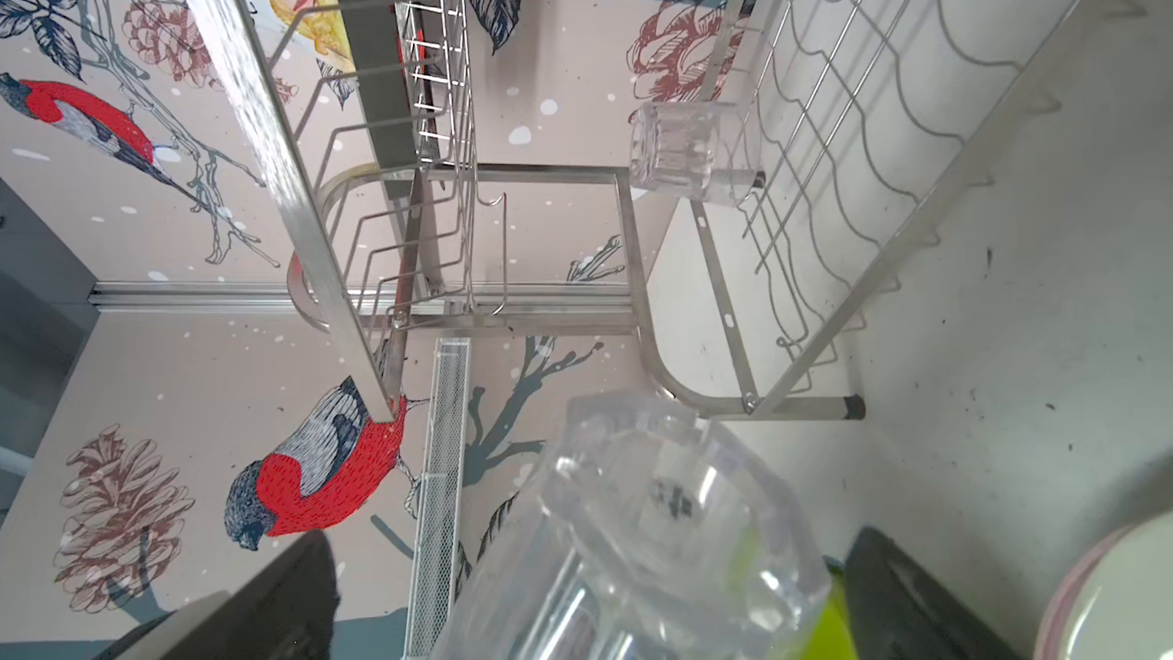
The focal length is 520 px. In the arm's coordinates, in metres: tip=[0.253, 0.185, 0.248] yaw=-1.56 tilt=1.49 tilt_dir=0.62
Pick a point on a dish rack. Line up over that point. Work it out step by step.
Dish rack: pixel (883, 77)
Where the gripper would land: (811, 553)
Offset right in the image ≈ -0.114 m (measured in the arm's xy plane; from this camera angle, the point appears right of the landing spot)
Offset up in the image ≈ 0.264 m
Image right, in the arm's axes = (cos(yaw), sin(yaw)) = (cos(-1.56), sin(-1.56)) = (0.011, -1.000)
Image up, in the arm's axes = (-sin(yaw), cos(yaw)) = (1.000, 0.011)
Move = offset right × image right + offset up × image up = -0.114 × (0.011, -1.000) + 0.264 × (1.000, 0.011) = (0.263, 0.117) m
Target = tip + move = (0.253, 0.185) + (0.263, 0.117) = (0.516, 0.302) m
Length of the move = √(0.263² + 0.117²) = 0.288 m
Already lined up (within 0.02 m)? 0.288 ≥ 0.02, so no
